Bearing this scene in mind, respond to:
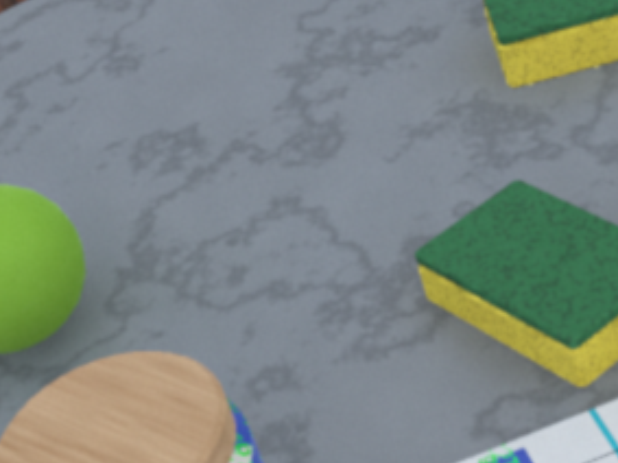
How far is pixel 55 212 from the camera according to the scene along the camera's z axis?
2.269ft

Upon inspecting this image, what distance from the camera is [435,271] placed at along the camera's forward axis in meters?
0.64

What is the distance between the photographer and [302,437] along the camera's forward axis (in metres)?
0.61

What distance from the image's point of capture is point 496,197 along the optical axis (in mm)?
660

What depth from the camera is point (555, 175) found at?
0.71 metres

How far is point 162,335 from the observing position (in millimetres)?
690

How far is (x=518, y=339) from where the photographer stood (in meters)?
0.61
